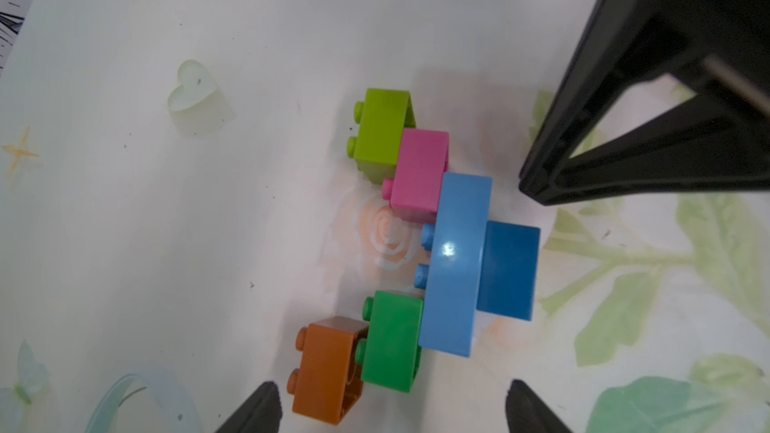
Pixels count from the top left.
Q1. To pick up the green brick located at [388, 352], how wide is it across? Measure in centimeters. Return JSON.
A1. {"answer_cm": 2.1}

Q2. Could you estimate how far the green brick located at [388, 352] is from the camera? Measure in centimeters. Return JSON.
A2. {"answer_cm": 12.1}

